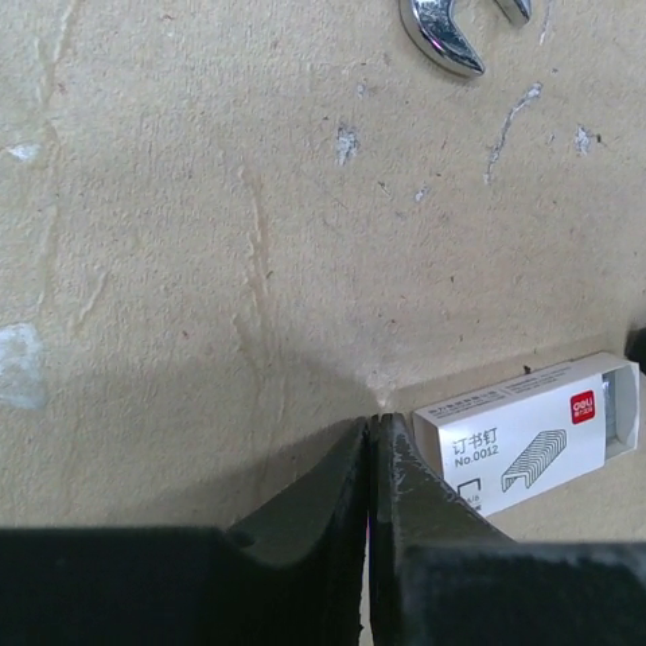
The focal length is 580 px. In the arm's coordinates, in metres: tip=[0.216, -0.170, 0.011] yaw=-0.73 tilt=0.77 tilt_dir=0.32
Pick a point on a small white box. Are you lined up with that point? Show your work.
Small white box: pixel (517, 436)
Going straight down, the gripper lands at: (373, 421)
Error right in the image ≈ 0.034 m
Error up in the image ≈ -0.004 m
Image right, in the arm's axes = (cos(yaw), sin(yaw)) = (cos(-0.73), sin(-0.73)) = (0.745, -0.667)
Image up, in the arm's axes = (-sin(yaw), cos(yaw)) = (0.667, 0.745)
Move = error right × image right + error up × image up = 0.034 × (0.745, -0.667) + (-0.004) × (0.667, 0.745) = (0.023, -0.026) m
Target = tip + move = (0.216, -0.170) + (0.023, -0.026) = (0.239, -0.196) m
Distance to move = √(0.023² + (-0.026)²) = 0.035 m
Lined up (within 0.02 m)? 0.035 ≥ 0.02, so no
